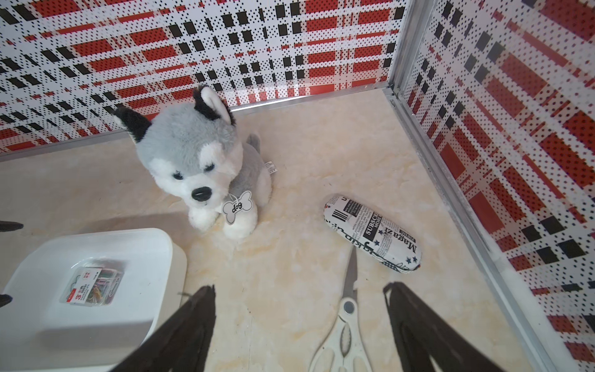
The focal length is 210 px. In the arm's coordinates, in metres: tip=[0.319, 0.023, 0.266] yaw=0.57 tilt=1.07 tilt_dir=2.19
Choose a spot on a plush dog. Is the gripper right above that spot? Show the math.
Plush dog: pixel (201, 164)
Spot straight below the gripper: (316, 326)
Gap right in the image ≈ -0.116 m
Gap up in the image ≈ 0.132 m
Image right, in the arm's axes = (cos(yaw), sin(yaw)) = (cos(0.57), sin(0.57)) = (0.842, 0.540)
Image up, in the arm's axes = (-sin(yaw), cos(yaw)) = (-0.540, 0.842)
Move = gap right × image right + gap up × image up = -0.116 × (0.842, 0.540) + 0.132 × (-0.540, 0.842) = (-0.169, 0.049) m
New position = tip + move = (0.319, 0.023) + (-0.169, 0.049) = (0.150, 0.072) m
Distance to move = √((-0.169)² + 0.049²) = 0.176 m
Lined up (within 0.02 m)? 0.176 ≥ 0.02, so no
